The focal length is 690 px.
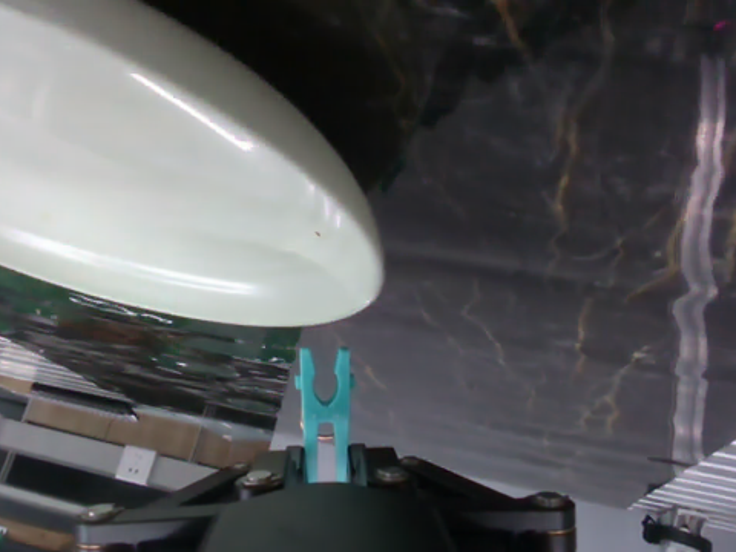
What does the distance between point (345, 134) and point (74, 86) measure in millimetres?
78

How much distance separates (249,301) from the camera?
0.905ft

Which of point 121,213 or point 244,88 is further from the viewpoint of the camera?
point 121,213

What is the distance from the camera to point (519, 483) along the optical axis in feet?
2.628

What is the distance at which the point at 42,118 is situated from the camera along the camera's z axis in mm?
214

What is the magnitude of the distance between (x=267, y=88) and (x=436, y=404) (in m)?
0.376

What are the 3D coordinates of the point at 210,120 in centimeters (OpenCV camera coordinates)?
(-3.1, -3.1, 13.5)

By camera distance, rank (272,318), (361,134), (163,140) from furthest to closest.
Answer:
(272,318), (163,140), (361,134)

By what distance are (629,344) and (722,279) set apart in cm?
7.9

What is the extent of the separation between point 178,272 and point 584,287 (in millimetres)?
160

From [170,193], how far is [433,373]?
0.221 m

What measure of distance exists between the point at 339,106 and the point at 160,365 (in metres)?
0.488

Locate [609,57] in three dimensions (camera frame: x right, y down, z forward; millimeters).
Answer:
(49, -44, 143)

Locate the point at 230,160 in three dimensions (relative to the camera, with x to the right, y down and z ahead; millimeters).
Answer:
(-42, -36, 211)

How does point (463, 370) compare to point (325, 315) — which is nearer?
point (325, 315)

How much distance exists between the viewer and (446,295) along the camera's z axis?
290 mm

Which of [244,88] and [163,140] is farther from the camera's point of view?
[163,140]

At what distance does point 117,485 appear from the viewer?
1.908m

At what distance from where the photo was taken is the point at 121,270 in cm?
28.6

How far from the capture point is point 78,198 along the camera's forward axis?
26.0 centimetres

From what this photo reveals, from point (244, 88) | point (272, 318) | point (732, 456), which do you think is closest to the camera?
point (244, 88)

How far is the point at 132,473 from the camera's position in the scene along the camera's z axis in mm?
1832

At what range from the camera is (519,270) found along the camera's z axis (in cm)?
25.1
